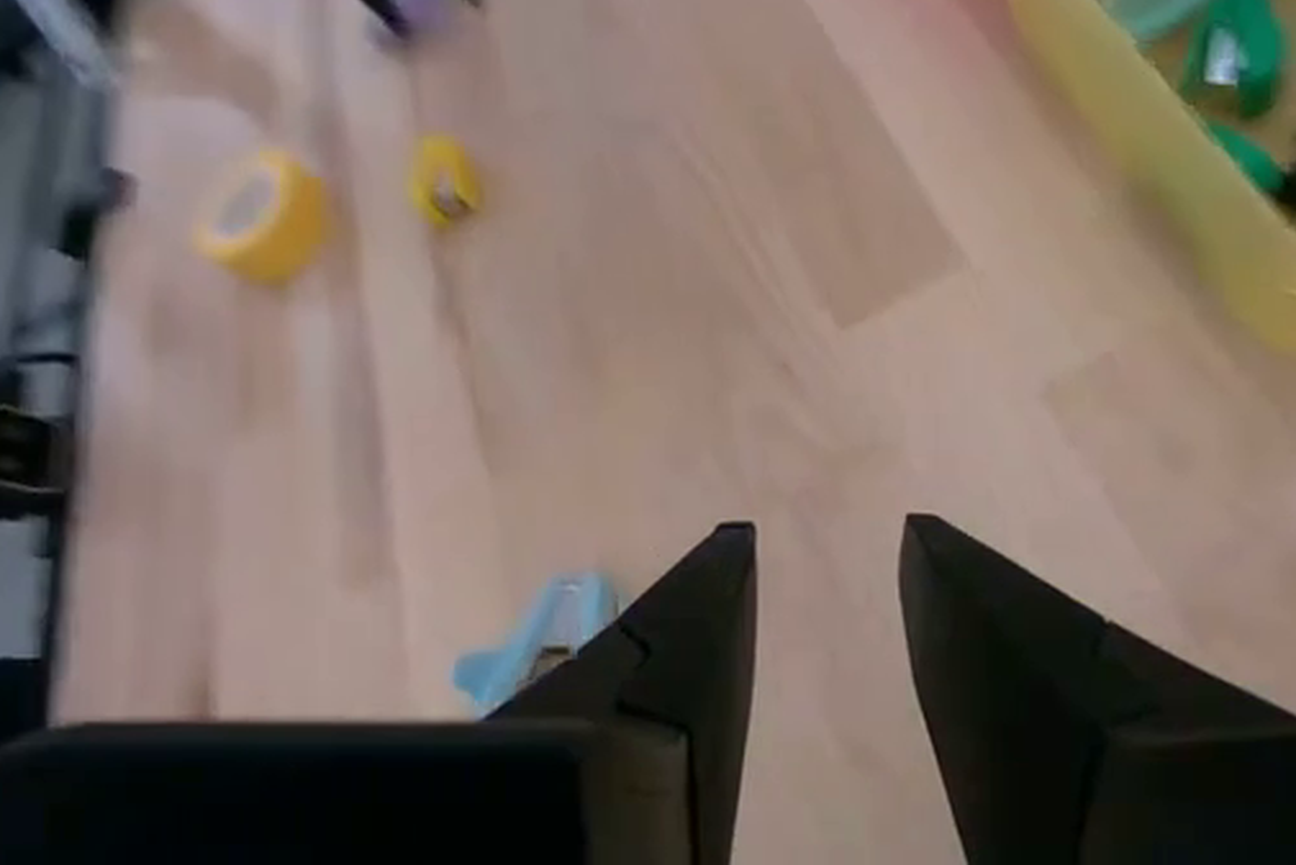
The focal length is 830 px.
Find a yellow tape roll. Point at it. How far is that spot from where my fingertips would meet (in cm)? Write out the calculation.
Where the fingertips would meet: pixel (824, 547), depth ≈ 10.9 cm
Yellow tape roll: pixel (260, 234), depth ≈ 38.1 cm
Forward = object depth − fingertip depth = 38.1 − 10.9 = 27.2 cm
Right of the fingertips ≈ -23.6 cm
Down from the fingertips ≈ -9.8 cm
Distance = √(forward² + right² + down²) = √(27.2² + (-23.6)² + (-9.8)²) = 37.3 cm
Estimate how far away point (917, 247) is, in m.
0.265
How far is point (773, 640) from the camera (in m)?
0.235
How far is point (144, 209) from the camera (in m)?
0.473
